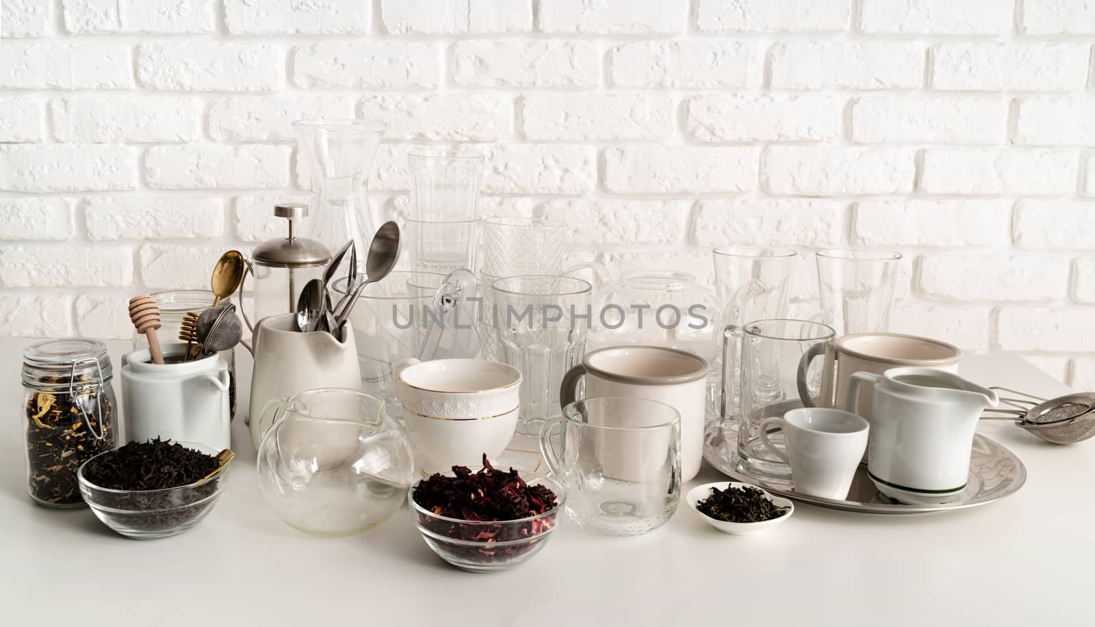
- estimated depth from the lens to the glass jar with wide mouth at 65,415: 36.9 in
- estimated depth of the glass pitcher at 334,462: 36.4 in
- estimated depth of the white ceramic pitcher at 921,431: 36.8 in
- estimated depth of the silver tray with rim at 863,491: 39.0 in
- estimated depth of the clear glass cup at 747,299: 45.2 in
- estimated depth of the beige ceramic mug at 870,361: 39.8 in
